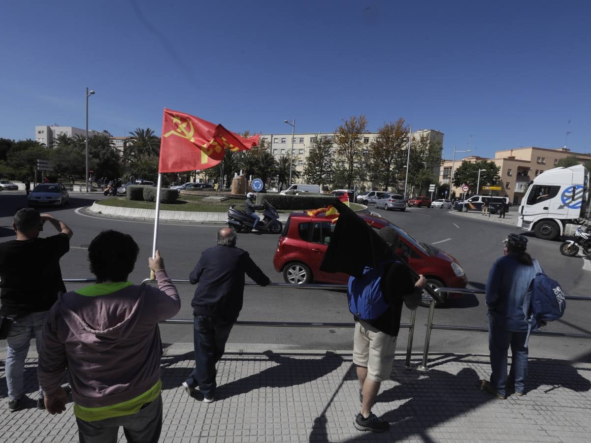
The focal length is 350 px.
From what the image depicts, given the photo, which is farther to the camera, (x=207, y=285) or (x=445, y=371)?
(x=445, y=371)

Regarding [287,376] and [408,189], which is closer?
[287,376]

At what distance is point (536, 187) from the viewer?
1703 cm

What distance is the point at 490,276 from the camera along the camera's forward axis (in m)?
3.31

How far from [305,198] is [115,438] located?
71.2ft

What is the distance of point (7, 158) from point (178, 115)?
77759 millimetres

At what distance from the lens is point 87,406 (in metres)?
1.81

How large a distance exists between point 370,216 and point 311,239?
158 centimetres

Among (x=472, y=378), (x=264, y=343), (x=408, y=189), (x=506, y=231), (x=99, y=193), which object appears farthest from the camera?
(x=408, y=189)

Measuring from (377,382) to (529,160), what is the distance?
89.5 meters

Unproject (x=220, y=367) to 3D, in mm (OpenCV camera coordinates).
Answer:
(-800, 1571, 3741)

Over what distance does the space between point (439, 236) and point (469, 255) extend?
4857 mm

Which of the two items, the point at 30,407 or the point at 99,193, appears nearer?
the point at 30,407

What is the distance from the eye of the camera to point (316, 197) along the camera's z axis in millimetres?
24511

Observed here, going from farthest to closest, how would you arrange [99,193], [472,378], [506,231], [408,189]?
1. [408,189]
2. [99,193]
3. [506,231]
4. [472,378]

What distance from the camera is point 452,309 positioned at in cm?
647

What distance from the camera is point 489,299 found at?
129 inches

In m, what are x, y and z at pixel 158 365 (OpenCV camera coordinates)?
(-0.81, 0.85, 2.06)

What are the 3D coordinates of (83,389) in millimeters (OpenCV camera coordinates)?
(-1096, 871, 1809)

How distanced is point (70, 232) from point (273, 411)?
2.48 metres

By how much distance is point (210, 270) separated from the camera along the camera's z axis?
10.3 ft

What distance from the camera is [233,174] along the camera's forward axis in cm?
6159

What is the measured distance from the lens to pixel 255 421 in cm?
296
